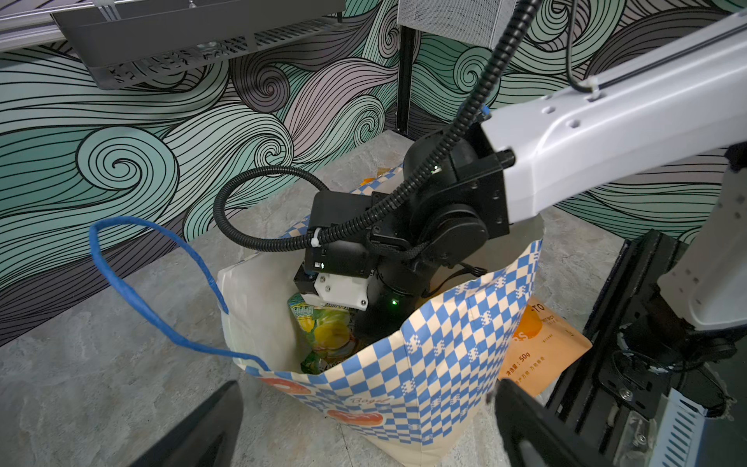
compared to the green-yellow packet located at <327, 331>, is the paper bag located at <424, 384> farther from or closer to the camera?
closer

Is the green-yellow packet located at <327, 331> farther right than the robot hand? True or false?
false

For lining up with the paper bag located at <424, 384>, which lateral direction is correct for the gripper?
right

